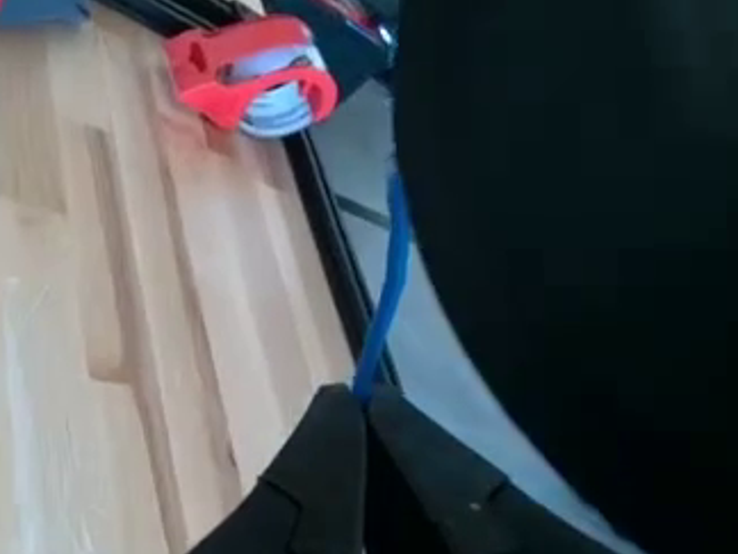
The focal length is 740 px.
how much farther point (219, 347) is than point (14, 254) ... 0.09 m
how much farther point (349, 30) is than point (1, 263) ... 1.90 m
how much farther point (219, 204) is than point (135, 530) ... 0.19 m
